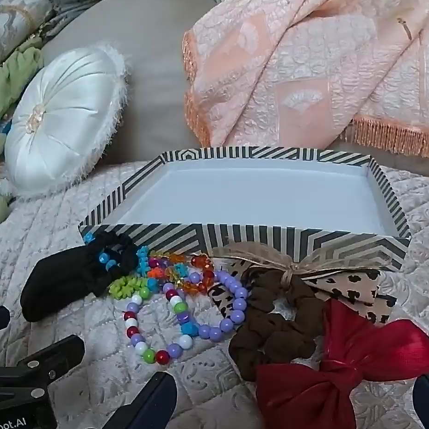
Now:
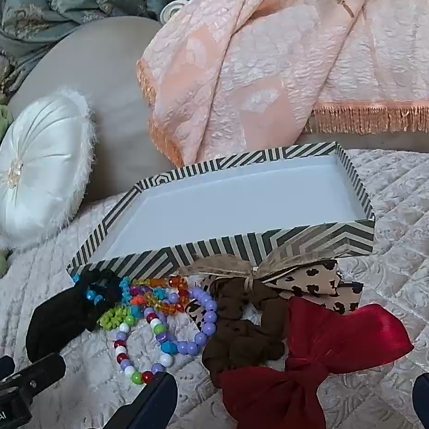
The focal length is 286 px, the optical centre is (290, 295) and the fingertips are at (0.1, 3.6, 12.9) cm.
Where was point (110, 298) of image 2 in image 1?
[125, 266]
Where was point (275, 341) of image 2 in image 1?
[308, 340]
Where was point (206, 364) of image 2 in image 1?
[233, 353]
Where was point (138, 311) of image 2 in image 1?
[155, 285]
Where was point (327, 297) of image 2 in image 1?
[362, 305]
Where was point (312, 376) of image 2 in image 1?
[347, 381]
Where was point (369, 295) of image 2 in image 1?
[396, 311]
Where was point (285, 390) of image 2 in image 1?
[320, 391]
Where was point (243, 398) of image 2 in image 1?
[279, 394]
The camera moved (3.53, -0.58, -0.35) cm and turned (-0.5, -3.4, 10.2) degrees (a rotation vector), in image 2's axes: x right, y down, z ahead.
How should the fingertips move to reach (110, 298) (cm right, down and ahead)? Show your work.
Match in image 1: (125, 266)
Lens distortion: too large to triangulate
Estimated depth ≈ 22.4 cm
Right of the camera ≈ -16.4 cm
Down from the camera ≈ 0.3 cm
From the fingertips = (right, down, depth) − fingertips = (-16.4, 0.3, 22.4) − (0.1, 3.6, 12.9) = (-16.5, -3.3, 9.5) cm
Is that point where the fingertips would close? no
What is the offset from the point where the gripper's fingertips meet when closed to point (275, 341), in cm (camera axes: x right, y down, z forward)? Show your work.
Match in image 1: (308, 340)
Lens distortion: small
With the camera's turn undone = (308, 340) rotated by (0.5, 3.4, -10.2) degrees = (333, 332)
Shift in x = 333 − 275 = 58 px
Pixels from centre = 333 − 290 = 43 px
Depth = (focal length × move right − pixels from centre × move ahead) ÷ shift = (286 × 3.53 − 43 × (-0.35)) ÷ 58 = (1009.58 − (-15.05)) ÷ 58 = 1024.63 ÷ 58 = 17.7 cm
Right of the camera = (x − centre x) × depth ÷ focal length = (275 − 290) × 17.7 ÷ 286 = -0.9 cm
Down from the camera = (y − centre y) × depth ÷ focal length = (341 − 295) × 17.7 ÷ 286 = 2.8 cm
From the fingertips = (right, down, depth) − fingertips = (-0.9, 2.8, 17.7) − (0.1, 3.6, 12.9) = (-1.0, -0.8, 4.8) cm
Is that point where the fingertips would close? no
